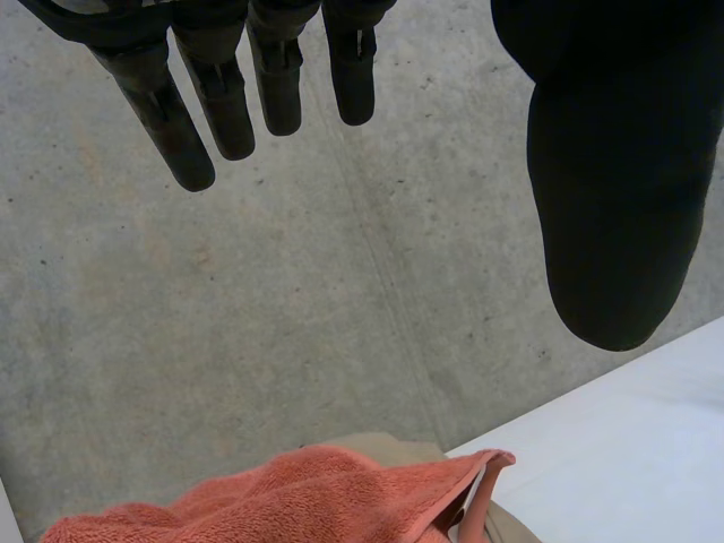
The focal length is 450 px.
Camera-to-surface at 492,410 range?
1) 716 millimeters
2) 3302 millimeters
3) 1538 millimeters
1
how far away is the surface at 54,330 from the camera in this shot
1) 4827 millimeters
2) 589 millimeters
3) 2394 millimeters
4) 1188 millimeters
2
What is the Euclidean distance between the surface at 52,437 and the surface at 62,94?
1) 211 millimeters
2) 468 millimeters
3) 314 millimeters
2
Would you say the surface at 52,437 sits under 300 millimeters away from the camera?
1) No
2) Yes
1
